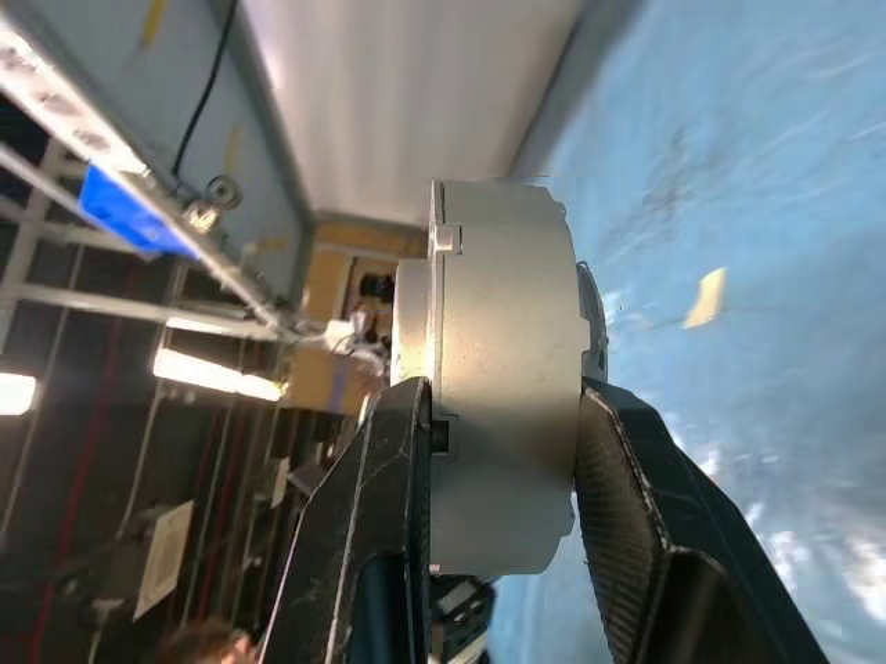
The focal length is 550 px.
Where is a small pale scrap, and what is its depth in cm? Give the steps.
Location: (709, 303)
Endpoints: (698, 325), (719, 268)
Size in the image = √((719 - 698)² + (325 - 268)²) = 61 px
True size ≈ 2.7 cm
Depth = focal length × true size / size in the image = 550 × 2.7 / 61 = 24.3 cm
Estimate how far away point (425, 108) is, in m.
0.945
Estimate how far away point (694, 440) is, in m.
0.239
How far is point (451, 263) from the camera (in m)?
0.099
